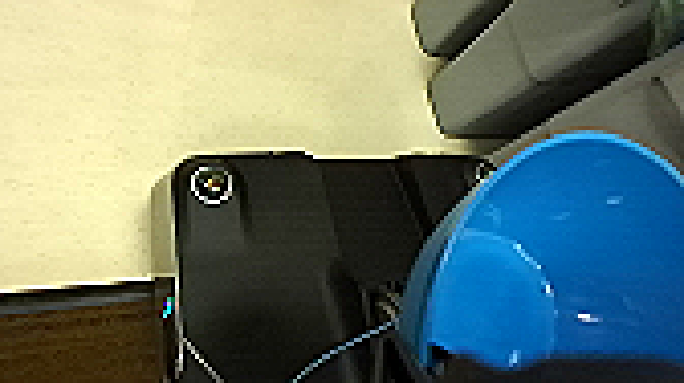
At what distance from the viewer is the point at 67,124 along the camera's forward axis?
73.8 centimetres

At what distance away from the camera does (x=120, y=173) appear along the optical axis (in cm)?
74.5

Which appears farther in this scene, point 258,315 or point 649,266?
point 258,315

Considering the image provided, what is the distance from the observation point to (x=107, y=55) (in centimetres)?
81.9

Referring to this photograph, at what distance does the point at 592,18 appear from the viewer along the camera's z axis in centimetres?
81.7

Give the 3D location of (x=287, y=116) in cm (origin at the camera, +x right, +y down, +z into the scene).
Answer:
(-14.2, -19.5, 96.0)

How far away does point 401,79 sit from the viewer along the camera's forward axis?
1.158 meters

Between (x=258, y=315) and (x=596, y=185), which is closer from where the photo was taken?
(x=596, y=185)

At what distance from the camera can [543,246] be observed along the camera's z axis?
20.0 cm

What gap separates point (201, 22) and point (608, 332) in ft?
3.372

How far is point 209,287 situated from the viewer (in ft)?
1.520

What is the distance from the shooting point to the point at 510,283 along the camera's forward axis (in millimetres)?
197

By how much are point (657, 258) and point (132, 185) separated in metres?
0.811

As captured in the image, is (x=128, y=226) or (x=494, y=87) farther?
(x=494, y=87)

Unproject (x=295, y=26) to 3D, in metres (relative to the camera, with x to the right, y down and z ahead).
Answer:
(-0.133, -0.470, 1.054)

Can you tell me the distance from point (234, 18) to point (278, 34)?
0.122 m

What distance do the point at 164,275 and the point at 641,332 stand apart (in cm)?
49.8
